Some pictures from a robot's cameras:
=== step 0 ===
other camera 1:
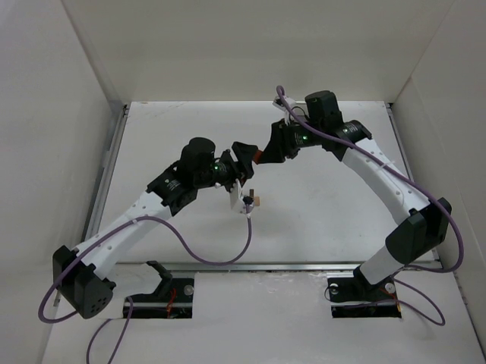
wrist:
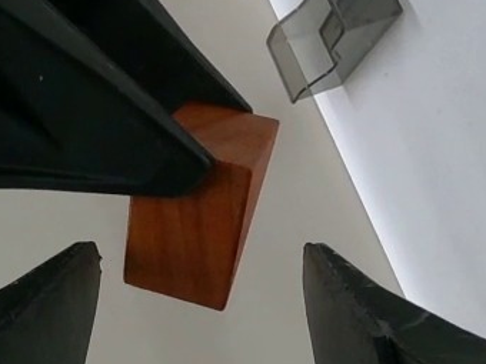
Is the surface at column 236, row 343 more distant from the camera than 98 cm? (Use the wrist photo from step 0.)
no
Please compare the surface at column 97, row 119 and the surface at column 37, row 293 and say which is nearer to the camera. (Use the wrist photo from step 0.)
That's the surface at column 37, row 293.
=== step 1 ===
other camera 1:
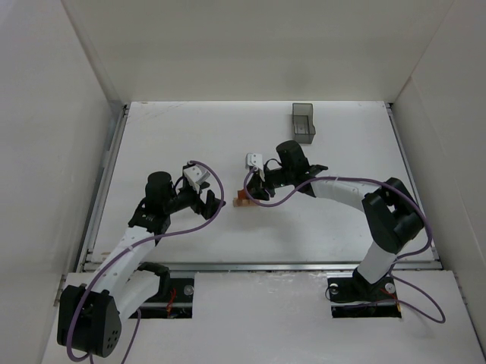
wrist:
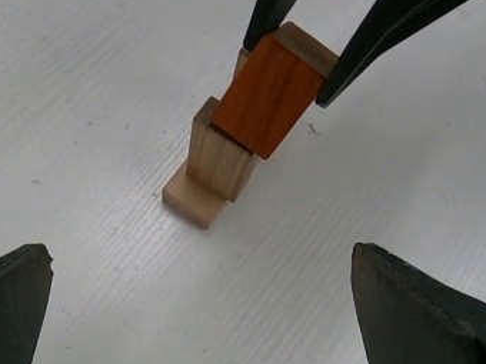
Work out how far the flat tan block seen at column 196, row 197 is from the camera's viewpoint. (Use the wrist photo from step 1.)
Roughly 28.2 cm.
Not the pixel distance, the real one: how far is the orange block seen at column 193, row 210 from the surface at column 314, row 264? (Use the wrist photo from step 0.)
3.2 cm
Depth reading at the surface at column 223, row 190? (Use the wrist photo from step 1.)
It's roughly 27.5 cm from the lens.
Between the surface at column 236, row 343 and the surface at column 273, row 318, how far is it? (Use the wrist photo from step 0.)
Estimated: 5.0 cm.
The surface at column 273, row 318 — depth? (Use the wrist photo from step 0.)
It's roughly 62.0 cm from the lens.
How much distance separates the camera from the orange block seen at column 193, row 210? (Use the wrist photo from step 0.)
That's 13.6 cm.
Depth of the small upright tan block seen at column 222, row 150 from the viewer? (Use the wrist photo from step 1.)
That's 24.0 cm.
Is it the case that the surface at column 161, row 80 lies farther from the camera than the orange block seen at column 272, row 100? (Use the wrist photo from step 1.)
yes
